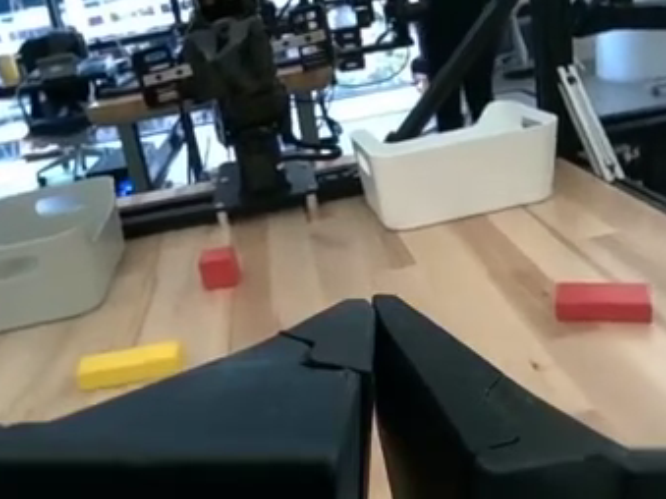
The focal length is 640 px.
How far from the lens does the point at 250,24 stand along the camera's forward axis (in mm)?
549

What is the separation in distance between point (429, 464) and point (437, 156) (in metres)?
0.56

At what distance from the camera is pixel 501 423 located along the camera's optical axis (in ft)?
0.21

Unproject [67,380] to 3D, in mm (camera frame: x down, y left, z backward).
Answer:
(99, 201, -479)

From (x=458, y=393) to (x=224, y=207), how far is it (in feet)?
2.25

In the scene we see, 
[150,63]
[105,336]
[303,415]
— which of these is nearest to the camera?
[303,415]

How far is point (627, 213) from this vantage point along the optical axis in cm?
59.9

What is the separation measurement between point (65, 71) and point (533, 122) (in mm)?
3295

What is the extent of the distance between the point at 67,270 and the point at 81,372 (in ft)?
0.44

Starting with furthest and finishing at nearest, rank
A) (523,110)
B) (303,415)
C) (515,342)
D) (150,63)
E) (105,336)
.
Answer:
(523,110)
(150,63)
(105,336)
(515,342)
(303,415)

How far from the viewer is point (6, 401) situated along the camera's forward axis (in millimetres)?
462

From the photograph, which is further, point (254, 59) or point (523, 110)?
point (523, 110)

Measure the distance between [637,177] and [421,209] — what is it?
13.33 inches

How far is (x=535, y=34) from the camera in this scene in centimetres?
73.5

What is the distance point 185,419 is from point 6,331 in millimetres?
590

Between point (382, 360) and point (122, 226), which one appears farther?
point (122, 226)

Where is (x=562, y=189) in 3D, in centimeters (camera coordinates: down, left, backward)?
(-6.4, -24.1, -67.6)

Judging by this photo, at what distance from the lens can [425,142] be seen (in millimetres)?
720

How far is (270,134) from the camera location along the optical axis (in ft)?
2.41

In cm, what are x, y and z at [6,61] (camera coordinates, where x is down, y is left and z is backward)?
(-106.0, 184.8, -346.0)

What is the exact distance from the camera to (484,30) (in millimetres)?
728

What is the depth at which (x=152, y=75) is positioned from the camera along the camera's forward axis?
23.13 inches

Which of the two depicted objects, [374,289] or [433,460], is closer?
[433,460]
